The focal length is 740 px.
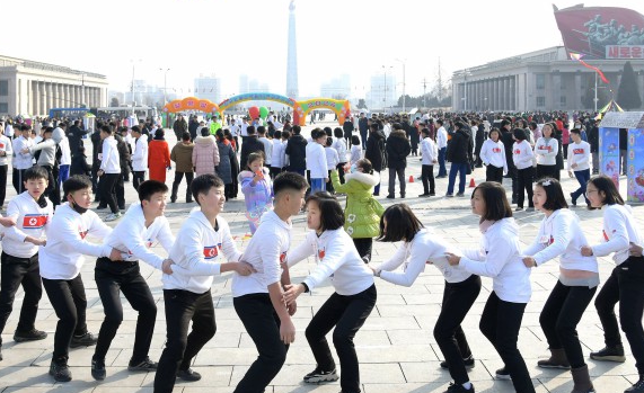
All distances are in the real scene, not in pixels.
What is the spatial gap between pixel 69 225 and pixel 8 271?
2.94 feet

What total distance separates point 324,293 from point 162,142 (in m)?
7.25

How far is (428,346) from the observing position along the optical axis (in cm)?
617

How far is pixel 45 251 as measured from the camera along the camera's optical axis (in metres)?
5.41

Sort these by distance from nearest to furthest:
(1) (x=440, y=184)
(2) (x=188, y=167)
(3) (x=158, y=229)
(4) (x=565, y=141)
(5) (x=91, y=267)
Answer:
(3) (x=158, y=229), (5) (x=91, y=267), (2) (x=188, y=167), (1) (x=440, y=184), (4) (x=565, y=141)

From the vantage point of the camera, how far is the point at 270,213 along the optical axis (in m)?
4.56

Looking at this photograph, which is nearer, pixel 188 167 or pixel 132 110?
pixel 188 167

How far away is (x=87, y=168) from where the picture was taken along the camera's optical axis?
14591mm

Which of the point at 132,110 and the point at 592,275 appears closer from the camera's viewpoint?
the point at 592,275

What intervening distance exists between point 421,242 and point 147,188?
191 cm

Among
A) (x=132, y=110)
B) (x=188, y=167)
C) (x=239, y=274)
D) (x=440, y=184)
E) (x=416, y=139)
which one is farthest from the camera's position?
(x=132, y=110)

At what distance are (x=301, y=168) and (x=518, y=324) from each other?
1080 cm

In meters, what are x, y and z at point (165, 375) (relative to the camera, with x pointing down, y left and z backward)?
(1.08, 0.94, -4.50)

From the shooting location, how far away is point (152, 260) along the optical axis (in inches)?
188

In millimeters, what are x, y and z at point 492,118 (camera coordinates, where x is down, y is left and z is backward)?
(-4046, -8822, -38760)

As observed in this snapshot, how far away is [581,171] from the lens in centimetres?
1366

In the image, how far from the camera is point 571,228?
4959 mm

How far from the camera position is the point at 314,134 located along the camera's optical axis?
1336 centimetres

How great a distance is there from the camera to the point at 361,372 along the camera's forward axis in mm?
5586

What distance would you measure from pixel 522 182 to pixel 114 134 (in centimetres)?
845

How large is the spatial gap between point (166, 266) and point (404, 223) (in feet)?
5.01

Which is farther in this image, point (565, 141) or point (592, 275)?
point (565, 141)

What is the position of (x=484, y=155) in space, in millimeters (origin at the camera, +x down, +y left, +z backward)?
(-807, -3209, -14811)
